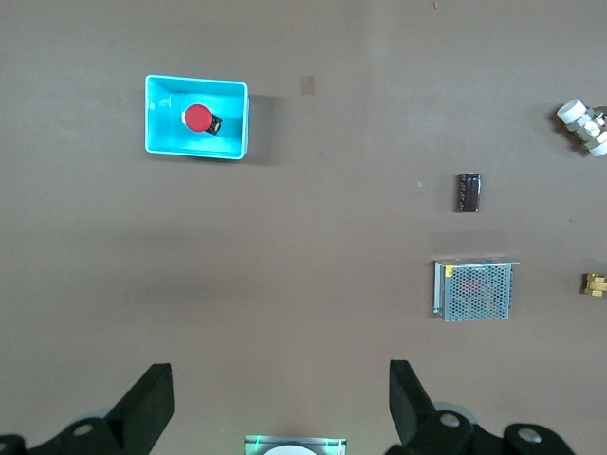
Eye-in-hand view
The spot at <304, 336> is how far from the camera? About 26.2 inches
i need the depth for the spot at <397, 293> About 25.6 inches
Estimate the camera's range to the spot at <215, 73>. About 23.0 inches
distance camera the spot at <18, 161> About 24.0 inches
Need depth of the spot at <221, 172> from the camera. About 24.1 inches
Straight-line distance, the spot at <397, 293> to the spot at <243, 336>? About 11.3 inches
depth from camera for the spot at <243, 336> About 26.2 inches
